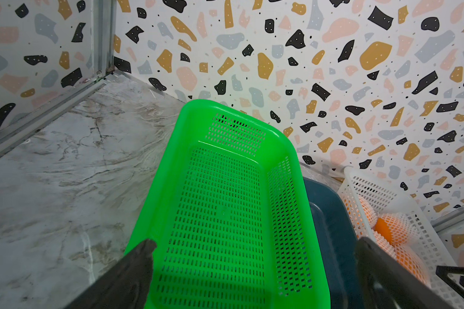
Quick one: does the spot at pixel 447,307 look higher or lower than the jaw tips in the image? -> lower
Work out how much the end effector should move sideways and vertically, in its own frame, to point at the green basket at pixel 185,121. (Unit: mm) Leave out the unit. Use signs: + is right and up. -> [-123, -63]
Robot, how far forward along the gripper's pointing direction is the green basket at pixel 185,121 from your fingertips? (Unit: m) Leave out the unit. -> 0.282
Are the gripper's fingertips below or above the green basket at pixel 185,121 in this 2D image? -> below
